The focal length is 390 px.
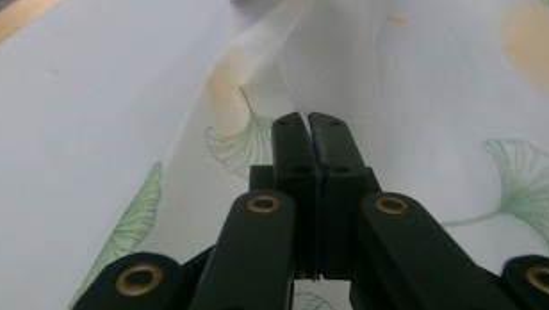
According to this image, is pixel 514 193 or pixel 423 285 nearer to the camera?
pixel 423 285

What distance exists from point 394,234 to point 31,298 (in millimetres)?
170

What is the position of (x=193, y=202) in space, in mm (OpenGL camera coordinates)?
(-37, -22, -178)

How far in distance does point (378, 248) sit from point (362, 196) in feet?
0.060

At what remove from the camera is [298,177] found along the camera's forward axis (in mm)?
86

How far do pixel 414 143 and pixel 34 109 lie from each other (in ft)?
0.666

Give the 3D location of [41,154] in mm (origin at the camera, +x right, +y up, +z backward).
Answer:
(-122, 0, -202)

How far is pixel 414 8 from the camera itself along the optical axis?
0.210 m

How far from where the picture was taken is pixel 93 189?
0.188 m

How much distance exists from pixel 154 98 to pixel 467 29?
169 mm

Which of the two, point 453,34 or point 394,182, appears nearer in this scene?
point 394,182

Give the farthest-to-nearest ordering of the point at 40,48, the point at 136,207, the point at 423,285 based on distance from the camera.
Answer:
the point at 40,48
the point at 136,207
the point at 423,285

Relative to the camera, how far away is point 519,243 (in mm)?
146

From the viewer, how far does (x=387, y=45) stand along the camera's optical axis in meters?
0.201

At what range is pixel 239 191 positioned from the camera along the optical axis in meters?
0.176

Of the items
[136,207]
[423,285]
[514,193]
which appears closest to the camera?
[423,285]

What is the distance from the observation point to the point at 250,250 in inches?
2.59

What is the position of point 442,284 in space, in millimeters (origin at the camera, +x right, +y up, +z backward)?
(25, -19, -57)

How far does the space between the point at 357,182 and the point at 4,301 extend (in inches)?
6.78

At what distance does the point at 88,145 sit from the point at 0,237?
58mm

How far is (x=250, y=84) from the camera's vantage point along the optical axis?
7.85 inches

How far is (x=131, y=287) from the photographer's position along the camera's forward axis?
61 mm
